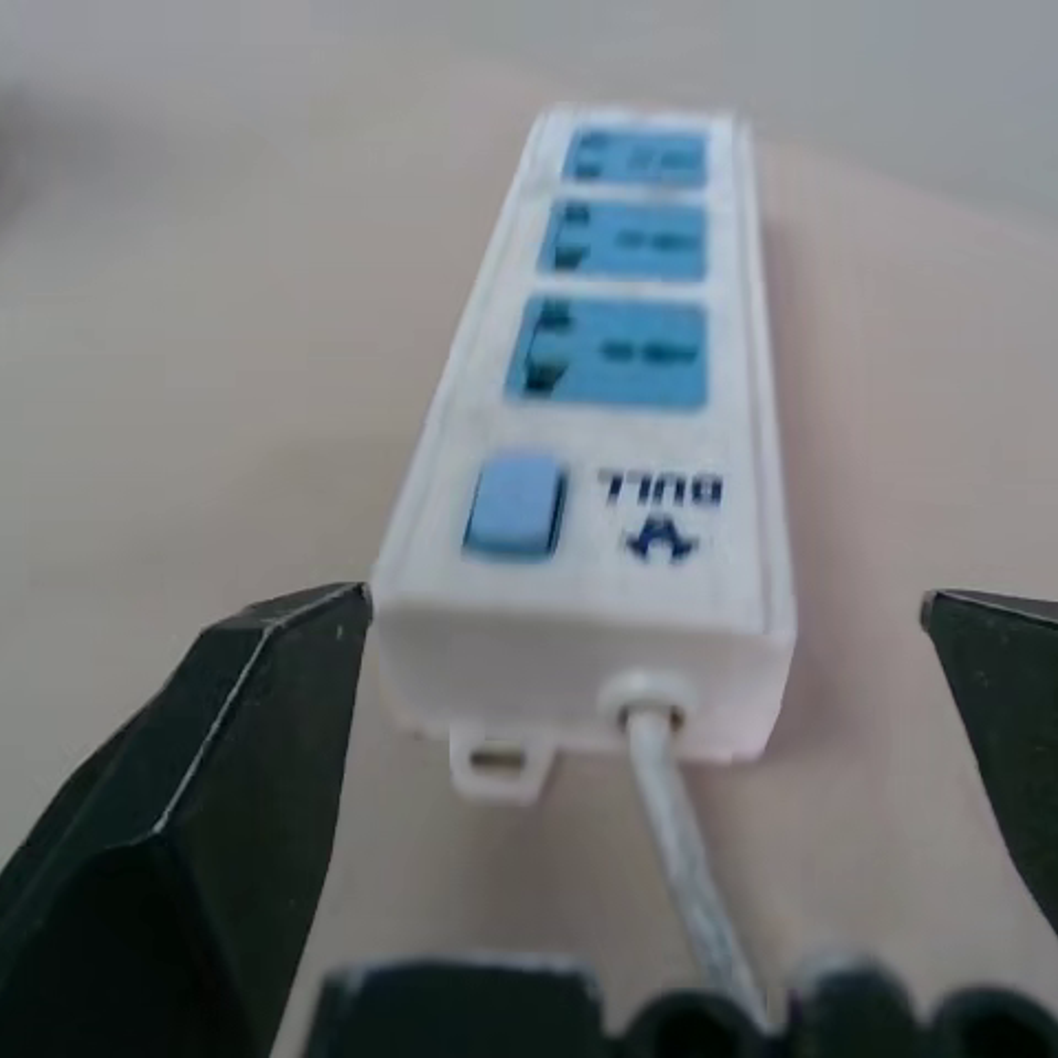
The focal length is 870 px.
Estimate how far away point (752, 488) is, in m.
0.14
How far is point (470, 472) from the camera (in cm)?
13.6
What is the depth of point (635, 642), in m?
0.12
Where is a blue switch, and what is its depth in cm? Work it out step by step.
Location: (512, 505)
Edge pixels: (473, 499), (561, 512)
Size in the image = √((561 − 473)² + (512 − 499)²) = 89 px
True size ≈ 1.3 cm
Depth = focal length × true size / size in the image = 870 × 1.3 / 89 = 12.7 cm
